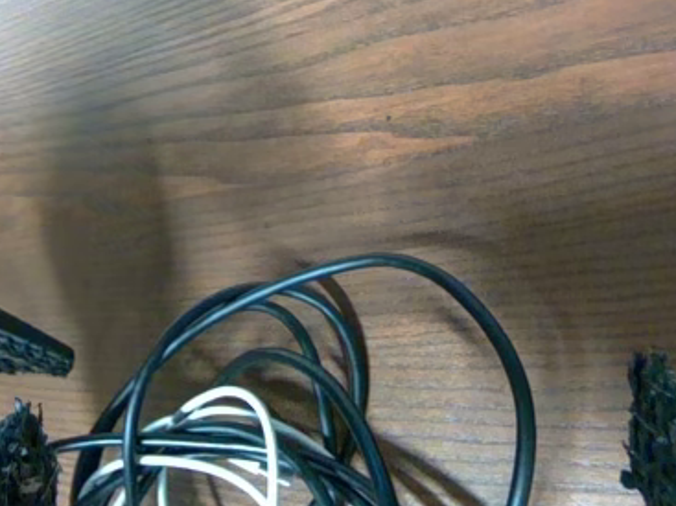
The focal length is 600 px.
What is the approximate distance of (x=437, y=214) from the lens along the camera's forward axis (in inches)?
8.19

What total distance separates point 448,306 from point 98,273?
0.590ft

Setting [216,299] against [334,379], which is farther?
[216,299]

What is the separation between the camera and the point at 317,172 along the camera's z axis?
23.9 centimetres

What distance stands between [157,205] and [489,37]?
16.5cm

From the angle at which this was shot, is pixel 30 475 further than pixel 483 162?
No

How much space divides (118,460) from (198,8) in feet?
0.734

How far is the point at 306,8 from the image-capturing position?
266 mm

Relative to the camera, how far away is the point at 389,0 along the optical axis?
243mm

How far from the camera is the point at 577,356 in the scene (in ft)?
0.574

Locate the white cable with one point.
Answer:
(233, 392)

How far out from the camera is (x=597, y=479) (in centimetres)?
16.5

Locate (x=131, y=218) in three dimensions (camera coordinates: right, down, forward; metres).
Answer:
(-0.101, -0.017, 0.289)

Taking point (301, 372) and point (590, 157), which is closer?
point (590, 157)

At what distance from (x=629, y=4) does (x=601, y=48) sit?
0.017 metres

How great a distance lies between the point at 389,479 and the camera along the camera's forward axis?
0.576 ft

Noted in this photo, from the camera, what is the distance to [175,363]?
250mm

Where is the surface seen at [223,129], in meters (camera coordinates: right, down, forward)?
(-0.053, -0.057, 0.272)
